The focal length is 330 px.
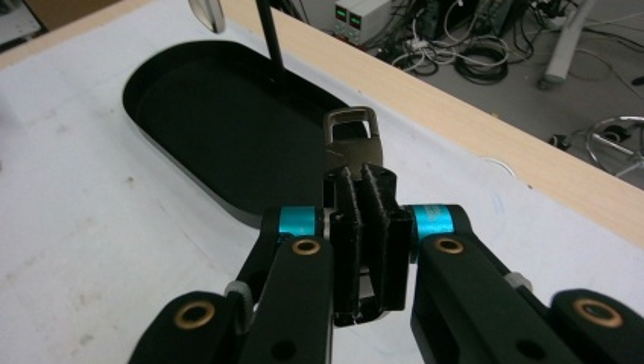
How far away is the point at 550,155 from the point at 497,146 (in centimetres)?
5.4

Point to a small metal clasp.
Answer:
[353, 137]

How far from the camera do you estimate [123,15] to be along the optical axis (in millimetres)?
495

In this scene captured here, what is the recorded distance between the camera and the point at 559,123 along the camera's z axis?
117.2cm

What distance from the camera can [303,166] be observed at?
1.051ft

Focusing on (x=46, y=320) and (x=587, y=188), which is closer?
(x=46, y=320)

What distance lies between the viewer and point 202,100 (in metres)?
0.378

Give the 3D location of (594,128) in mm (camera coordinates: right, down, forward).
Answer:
(835, -163, 1002)

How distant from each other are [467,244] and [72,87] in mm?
494

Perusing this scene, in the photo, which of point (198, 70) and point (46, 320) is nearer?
point (46, 320)

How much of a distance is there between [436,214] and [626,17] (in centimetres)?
212.7

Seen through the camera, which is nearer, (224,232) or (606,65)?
(224,232)

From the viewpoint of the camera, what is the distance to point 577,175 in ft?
1.068

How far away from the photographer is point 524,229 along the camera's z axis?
27.7cm

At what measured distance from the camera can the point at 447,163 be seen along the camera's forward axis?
12.54 inches

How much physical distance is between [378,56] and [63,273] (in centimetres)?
136.4

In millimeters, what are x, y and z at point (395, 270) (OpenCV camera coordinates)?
(18, 22, 82)

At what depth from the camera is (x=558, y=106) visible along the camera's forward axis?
1.221 metres
